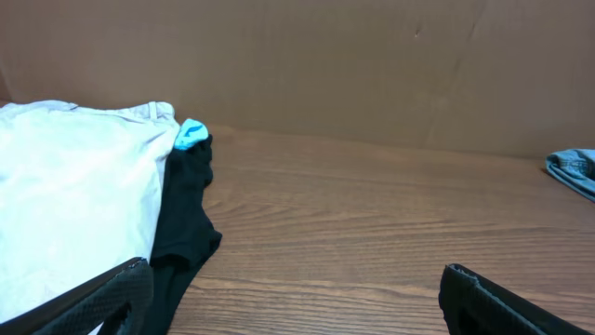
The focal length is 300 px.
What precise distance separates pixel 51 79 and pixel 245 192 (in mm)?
445

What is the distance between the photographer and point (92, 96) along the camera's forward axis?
0.568 m

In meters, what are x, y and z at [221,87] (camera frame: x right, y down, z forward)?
(-0.146, -0.152, 0.571)

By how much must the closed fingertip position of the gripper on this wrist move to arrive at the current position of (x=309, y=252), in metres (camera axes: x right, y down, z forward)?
(0.012, 0.061, 0.243)

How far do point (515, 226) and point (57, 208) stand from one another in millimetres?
570

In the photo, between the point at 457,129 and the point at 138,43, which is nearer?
the point at 138,43

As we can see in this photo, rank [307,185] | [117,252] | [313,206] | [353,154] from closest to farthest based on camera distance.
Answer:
[117,252], [313,206], [307,185], [353,154]

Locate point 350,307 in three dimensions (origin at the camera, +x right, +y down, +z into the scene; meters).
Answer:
(0.049, 0.132, 0.285)

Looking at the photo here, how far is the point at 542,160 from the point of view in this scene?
70.5cm

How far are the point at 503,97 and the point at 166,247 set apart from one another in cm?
67.8

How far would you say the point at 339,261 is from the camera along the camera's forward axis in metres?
0.334

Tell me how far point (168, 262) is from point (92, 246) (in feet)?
0.208

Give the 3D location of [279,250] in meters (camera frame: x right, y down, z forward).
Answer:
(-0.022, 0.091, 0.335)

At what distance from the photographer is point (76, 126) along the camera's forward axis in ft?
1.299

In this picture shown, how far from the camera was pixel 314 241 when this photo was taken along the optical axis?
14.04 inches

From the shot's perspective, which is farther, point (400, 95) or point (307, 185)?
point (400, 95)

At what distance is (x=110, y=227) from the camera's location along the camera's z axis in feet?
0.849

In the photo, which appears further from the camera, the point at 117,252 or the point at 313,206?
the point at 313,206

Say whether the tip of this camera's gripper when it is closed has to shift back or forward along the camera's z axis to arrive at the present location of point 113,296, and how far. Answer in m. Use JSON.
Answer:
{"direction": "back", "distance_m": 0.020}

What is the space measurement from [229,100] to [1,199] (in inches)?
14.83

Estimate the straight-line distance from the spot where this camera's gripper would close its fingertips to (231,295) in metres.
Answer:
0.209

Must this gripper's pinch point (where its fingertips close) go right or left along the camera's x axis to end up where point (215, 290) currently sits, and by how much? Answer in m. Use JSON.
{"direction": "left", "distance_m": 0.077}

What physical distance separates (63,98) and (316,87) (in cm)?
48.1

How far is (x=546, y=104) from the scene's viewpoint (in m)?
0.635

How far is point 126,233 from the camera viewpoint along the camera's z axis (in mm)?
262

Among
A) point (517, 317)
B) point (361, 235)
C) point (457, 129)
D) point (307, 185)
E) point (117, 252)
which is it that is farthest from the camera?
point (457, 129)

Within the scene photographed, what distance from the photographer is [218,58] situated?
0.541 meters
